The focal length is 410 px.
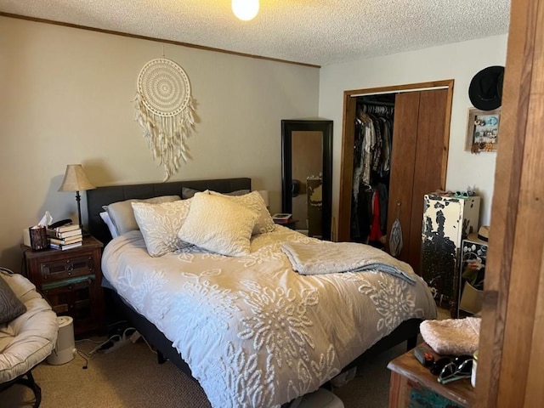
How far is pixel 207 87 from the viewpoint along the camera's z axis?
3855 mm

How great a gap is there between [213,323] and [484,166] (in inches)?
108

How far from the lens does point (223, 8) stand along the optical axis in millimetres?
2674

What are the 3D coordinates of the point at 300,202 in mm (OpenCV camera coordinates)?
(323, -14, 4629)

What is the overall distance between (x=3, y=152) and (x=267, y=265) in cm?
206

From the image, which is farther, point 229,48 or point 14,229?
point 229,48

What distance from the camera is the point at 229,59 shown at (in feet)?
13.0

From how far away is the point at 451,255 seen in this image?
135 inches

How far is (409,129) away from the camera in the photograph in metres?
4.11

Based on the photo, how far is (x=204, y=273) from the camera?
2.37 metres

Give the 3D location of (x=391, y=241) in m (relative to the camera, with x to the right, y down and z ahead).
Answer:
(1.29, 0.41, 4.39)

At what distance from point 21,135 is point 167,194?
1.17 m

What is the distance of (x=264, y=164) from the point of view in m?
4.39

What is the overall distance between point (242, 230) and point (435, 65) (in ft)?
7.76

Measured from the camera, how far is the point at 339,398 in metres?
2.29

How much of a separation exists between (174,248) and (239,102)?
6.10ft

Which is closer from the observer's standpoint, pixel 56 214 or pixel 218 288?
pixel 218 288

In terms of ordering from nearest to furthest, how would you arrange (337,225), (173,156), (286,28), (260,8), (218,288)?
1. (218,288)
2. (260,8)
3. (286,28)
4. (173,156)
5. (337,225)

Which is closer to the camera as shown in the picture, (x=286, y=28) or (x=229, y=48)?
(x=286, y=28)

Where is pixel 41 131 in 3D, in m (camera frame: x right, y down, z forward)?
(-1.72, -0.54, 3.03)

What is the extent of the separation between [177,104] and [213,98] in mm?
407

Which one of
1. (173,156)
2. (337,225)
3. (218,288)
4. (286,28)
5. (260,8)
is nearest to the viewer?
(218,288)

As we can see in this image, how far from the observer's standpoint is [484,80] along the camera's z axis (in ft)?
10.9
